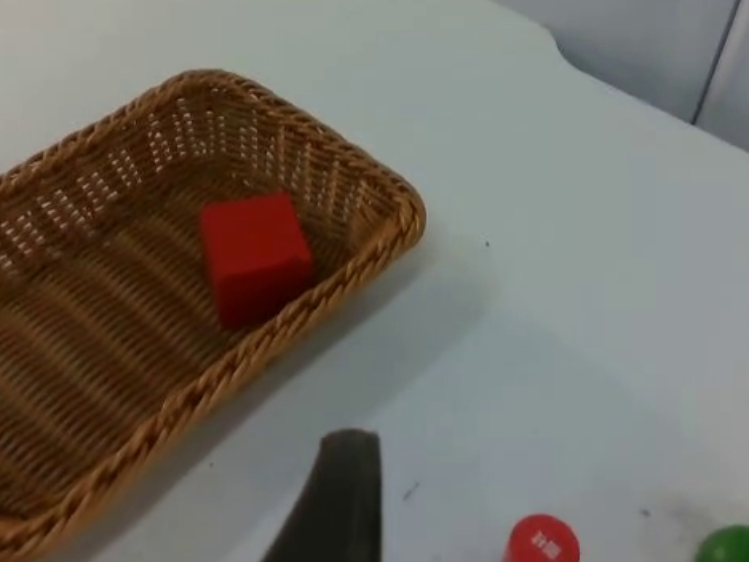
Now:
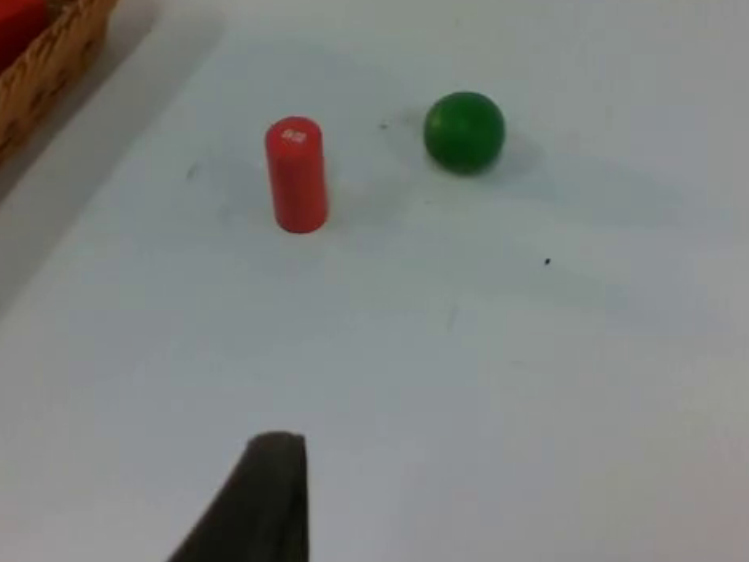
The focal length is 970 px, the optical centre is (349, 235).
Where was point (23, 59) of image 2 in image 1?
[274, 323]
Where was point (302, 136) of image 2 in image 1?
[555, 550]
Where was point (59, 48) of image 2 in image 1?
[314, 317]
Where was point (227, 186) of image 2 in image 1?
[445, 527]
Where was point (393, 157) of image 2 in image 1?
[647, 557]
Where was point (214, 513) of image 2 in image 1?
on the gripper
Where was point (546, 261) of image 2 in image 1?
out of view
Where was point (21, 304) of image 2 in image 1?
out of view
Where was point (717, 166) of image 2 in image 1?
out of view
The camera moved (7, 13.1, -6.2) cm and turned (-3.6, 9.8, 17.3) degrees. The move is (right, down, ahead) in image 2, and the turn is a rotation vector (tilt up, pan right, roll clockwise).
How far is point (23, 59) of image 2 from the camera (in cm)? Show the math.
In image 1: (274, 323)
Lens distortion: small
With the camera's turn undone = (274, 323) rotated by (3.6, -9.8, -17.3) degrees = (128, 308)
Parallax in y = 308 - 59 = 249 px
Pixels from centre = 308 - 235 = 73 px
Depth = (focal length * move down - pixels from centre * move ahead) / parallax = (970 * 13.1 - 73 * (-6.2)) / 249 = (12707 - (-452.6)) / 249 = 13159.6 / 249 = 52.8 cm
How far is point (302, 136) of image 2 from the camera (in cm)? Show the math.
In image 1: (555, 550)
Lens distortion: small
With the camera's turn undone = (555, 550) rotated by (3.6, -9.8, -17.3) degrees = (458, 429)
Parallax in y = 429 - 136 = 293 px
Pixels from centre = 429 - 235 = 194 px
Depth = (focal length * move down - pixels from centre * move ahead) / parallax = (970 * 13.1 - 194 * (-6.2)) / 293 = (12707 - (-1202.8)) / 293 = 13909.8 / 293 = 47.5 cm
